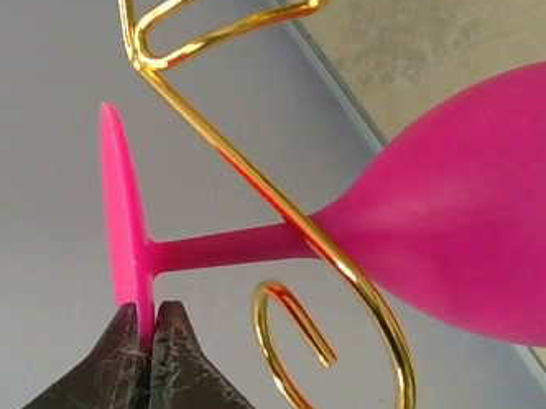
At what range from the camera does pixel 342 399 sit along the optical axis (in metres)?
0.452

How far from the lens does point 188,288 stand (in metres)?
0.452

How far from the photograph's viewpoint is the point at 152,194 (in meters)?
0.481

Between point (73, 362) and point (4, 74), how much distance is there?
0.239m

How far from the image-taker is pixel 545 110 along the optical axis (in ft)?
0.493

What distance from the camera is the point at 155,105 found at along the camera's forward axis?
1.731 ft

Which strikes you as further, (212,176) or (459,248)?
(212,176)

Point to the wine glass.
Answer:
[543, 219]

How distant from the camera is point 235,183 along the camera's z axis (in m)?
0.517

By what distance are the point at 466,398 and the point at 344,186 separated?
7.46 inches

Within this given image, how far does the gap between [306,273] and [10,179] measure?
0.230 meters

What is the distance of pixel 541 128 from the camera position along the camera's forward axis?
148 millimetres

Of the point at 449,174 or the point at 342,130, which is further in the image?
the point at 342,130

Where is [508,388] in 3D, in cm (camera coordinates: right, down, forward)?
(17.7, 14.0, 50.9)

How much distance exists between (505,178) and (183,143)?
15.54 inches

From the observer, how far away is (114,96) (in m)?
0.517

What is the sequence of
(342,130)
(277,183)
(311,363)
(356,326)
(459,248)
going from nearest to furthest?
(459,248)
(311,363)
(356,326)
(277,183)
(342,130)

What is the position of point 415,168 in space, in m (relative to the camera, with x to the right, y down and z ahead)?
(0.032, -0.008, 0.153)
